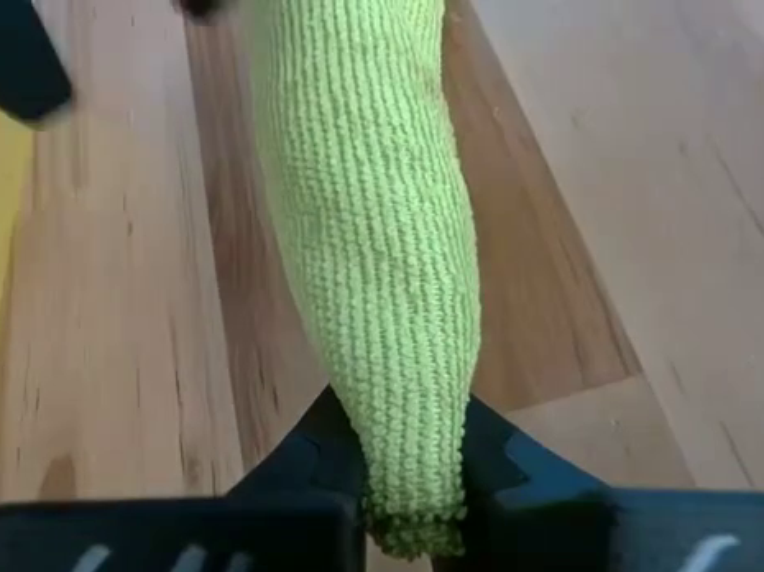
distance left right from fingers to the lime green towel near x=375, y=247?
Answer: Left: 0.2 inches.
